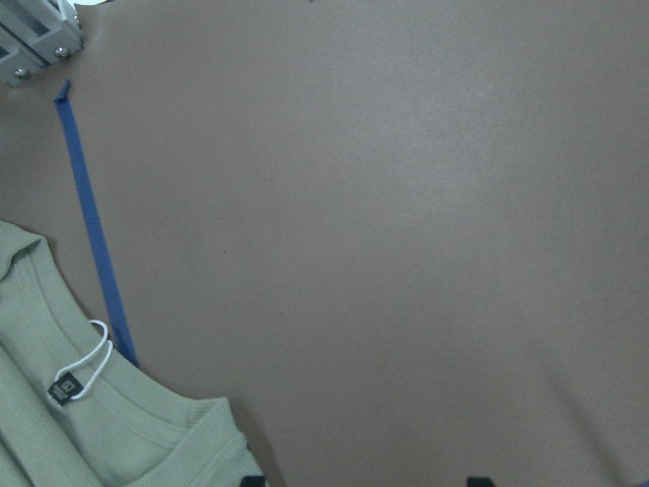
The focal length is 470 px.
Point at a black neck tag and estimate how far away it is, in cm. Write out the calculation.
Position in the image: (66, 388)
Edge pixels: (54, 399), (75, 379)
Apparent size = sqrt((75 - 54)^2 + (399 - 379)^2) = 29 px
Physical size ≈ 1.6 cm
Distance from the camera = focal length * physical size / apparent size = 470 * 1.6 / 29 = 25.9 cm
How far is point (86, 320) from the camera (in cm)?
27.6
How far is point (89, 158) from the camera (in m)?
0.31
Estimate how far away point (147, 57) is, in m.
0.33
